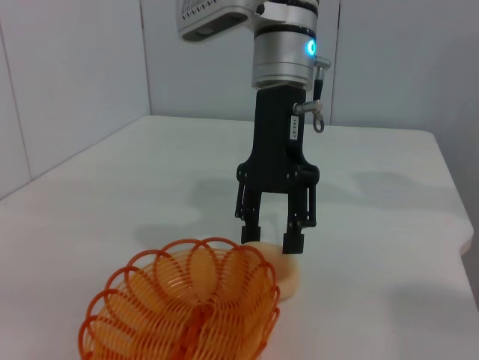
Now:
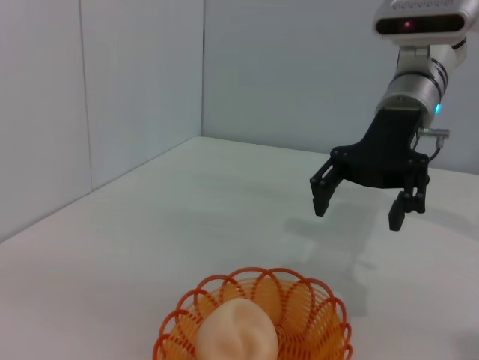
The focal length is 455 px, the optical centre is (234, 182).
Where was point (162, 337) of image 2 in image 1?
[89, 319]
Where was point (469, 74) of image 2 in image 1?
[406, 30]
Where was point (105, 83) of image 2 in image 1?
[32, 67]
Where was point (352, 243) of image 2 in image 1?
hidden
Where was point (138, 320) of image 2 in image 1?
[74, 304]
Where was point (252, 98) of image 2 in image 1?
[196, 71]
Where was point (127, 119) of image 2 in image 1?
[62, 103]
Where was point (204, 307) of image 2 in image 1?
[136, 283]
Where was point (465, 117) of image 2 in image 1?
[406, 73]
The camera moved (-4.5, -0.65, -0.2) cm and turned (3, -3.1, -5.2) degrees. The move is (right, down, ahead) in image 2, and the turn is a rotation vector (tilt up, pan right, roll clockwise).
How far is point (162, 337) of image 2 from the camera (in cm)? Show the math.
In image 1: (89, 319)
Lens distortion: small
Without the rotation = (89, 319) rotated by (-3, 3.1, 5.2) degrees = (101, 330)
Shift in x = 101 - 162 = -61 px
Pixels from centre = 101 - 234 = -133 px
Depth = (focal length · move right - pixels from centre · move ahead) / shift = (455 · (-4.5) - (-133) · (-0.2)) / (-61) = (-2047.5 - 26.6) / (-61) = -2074.1 / (-61) = 34.0 cm
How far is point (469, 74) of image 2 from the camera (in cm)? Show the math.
In image 1: (406, 30)
Lens distortion: small
Without the rotation = (406, 30) rotated by (-3, 3.1, 5.2) degrees = (444, 70)
Shift in x = 444 - 469 = -25 px
Pixels from centre = 444 - 234 = 210 px
Depth = (focal length · move right - pixels from centre · move ahead) / shift = (455 · (-4.5) - 210 · (-0.2)) / (-25) = (-2047.5 - (-42)) / (-25) = -2005.5 / (-25) = 80.2 cm
